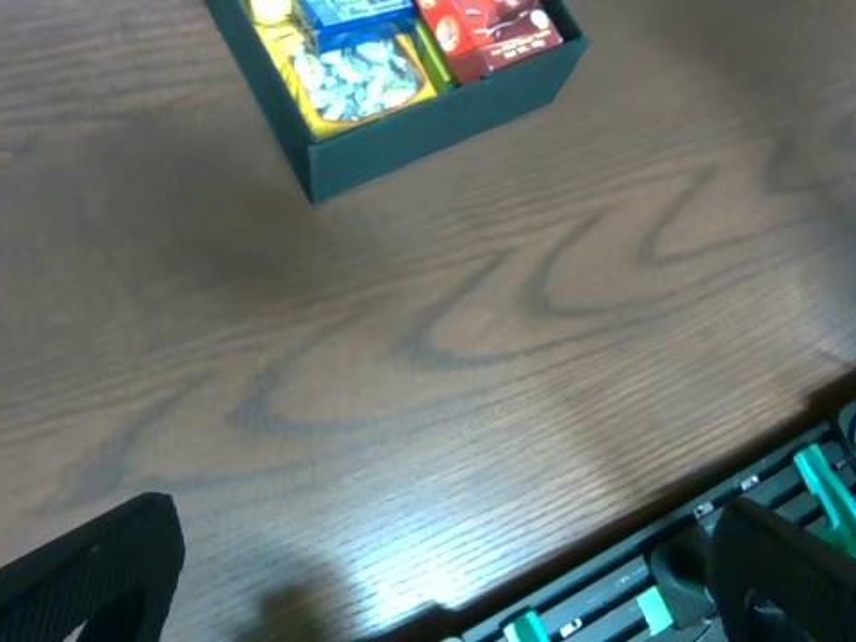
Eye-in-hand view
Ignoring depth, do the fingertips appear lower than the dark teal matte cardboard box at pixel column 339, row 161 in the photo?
Yes
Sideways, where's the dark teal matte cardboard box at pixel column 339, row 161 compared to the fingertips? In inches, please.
Left: 2.5 in
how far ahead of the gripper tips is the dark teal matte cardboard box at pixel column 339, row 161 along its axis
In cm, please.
29.6 cm
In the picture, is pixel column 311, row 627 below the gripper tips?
Yes
